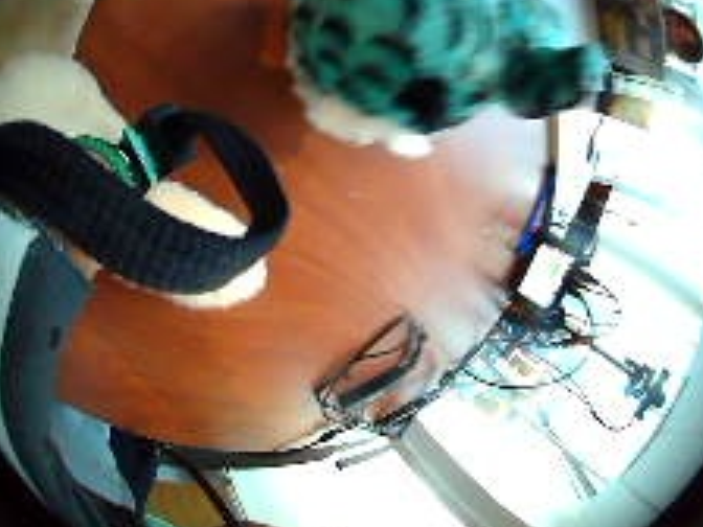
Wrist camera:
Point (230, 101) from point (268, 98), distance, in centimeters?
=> 1.7 cm
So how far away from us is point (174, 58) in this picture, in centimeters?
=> 5.4 cm
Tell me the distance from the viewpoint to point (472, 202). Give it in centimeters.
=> 20.8 cm
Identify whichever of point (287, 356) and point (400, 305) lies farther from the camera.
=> point (400, 305)
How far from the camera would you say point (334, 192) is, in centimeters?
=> 12.8 cm
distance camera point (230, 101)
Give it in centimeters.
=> 7.6 cm
